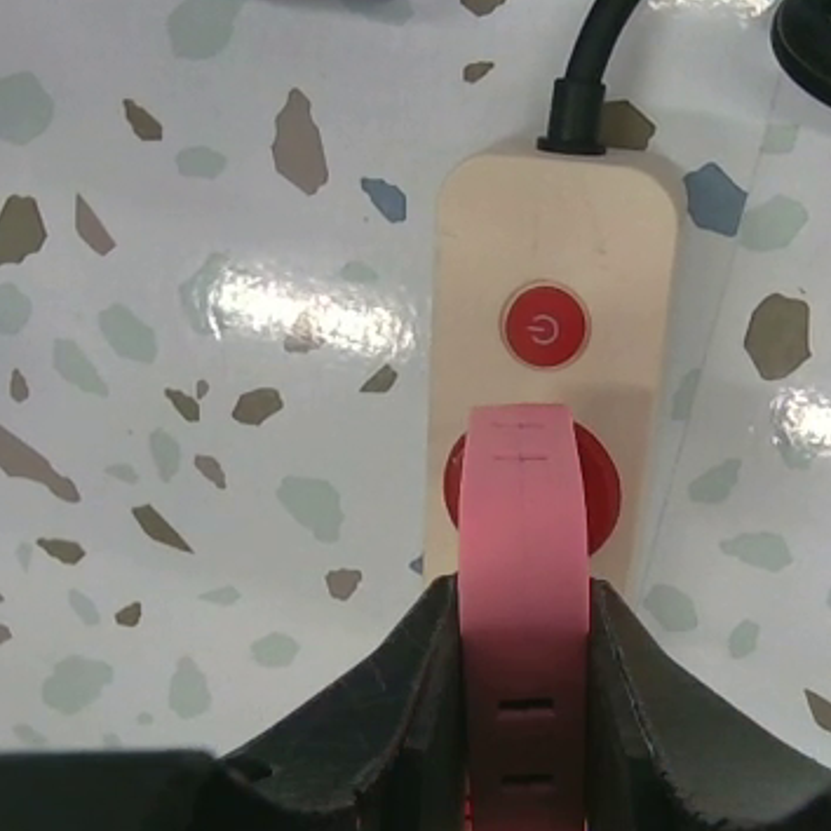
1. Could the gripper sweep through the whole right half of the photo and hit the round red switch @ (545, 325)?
yes
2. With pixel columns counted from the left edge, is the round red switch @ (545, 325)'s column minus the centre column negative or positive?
positive
